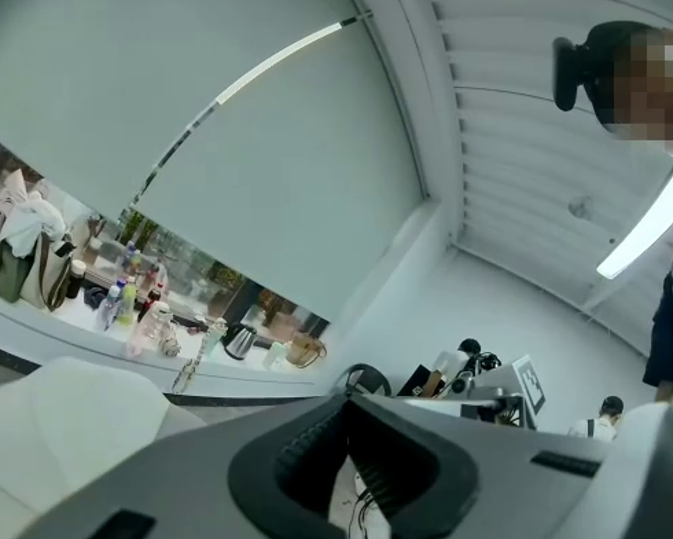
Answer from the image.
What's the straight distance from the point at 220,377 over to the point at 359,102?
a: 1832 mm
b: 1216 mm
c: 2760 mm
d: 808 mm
a
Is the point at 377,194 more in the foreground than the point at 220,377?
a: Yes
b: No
b
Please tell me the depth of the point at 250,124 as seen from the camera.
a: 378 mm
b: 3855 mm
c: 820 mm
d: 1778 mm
c
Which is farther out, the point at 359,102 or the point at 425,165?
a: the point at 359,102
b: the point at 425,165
b
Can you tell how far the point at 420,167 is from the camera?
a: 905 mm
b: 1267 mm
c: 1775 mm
c
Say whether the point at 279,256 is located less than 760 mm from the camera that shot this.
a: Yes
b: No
b
